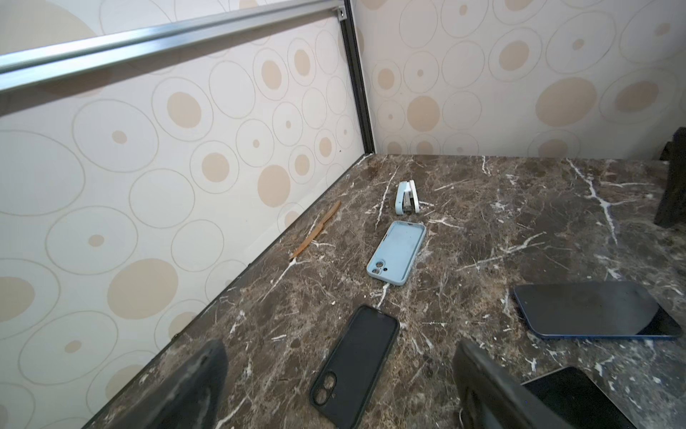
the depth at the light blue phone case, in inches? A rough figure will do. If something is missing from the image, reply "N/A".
I'd say 19 inches.
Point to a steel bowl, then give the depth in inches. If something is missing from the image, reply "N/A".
N/A
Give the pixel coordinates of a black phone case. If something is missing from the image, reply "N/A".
<356, 364>
